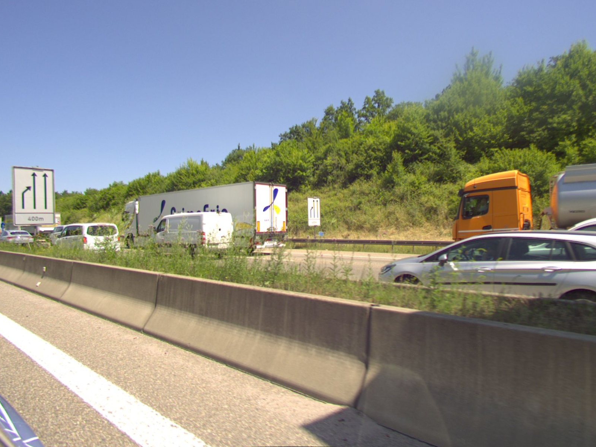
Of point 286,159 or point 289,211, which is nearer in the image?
point 289,211

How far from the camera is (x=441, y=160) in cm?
3297

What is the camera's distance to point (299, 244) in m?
5.16

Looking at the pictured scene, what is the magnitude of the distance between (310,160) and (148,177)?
38414 millimetres

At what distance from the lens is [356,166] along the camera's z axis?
3686cm

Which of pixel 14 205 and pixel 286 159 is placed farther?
pixel 286 159

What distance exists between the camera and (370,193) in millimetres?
32677

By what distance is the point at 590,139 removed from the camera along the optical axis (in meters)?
25.8

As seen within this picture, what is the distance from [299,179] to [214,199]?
20.3 meters

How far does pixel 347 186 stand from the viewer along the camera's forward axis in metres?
37.6

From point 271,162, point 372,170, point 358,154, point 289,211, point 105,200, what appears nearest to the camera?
point 289,211

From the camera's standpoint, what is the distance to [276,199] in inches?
811

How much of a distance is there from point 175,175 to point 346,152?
3589cm

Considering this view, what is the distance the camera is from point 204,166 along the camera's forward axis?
6039 cm

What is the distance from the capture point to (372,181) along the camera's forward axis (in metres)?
34.6

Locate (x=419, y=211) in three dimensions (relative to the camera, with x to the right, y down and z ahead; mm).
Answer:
(8780, -840, 26927)

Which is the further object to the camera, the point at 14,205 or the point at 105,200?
the point at 105,200

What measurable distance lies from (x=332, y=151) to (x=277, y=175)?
21.8 ft

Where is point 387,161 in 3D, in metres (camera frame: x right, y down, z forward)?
(8.50, -5.69, 35.25)

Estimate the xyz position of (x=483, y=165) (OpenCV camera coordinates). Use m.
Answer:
(14.11, -4.26, 28.33)

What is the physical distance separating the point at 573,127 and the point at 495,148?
5.16 meters

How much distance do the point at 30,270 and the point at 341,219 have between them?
2437 cm

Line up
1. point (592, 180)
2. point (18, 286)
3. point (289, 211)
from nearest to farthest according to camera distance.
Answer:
point (18, 286) → point (592, 180) → point (289, 211)
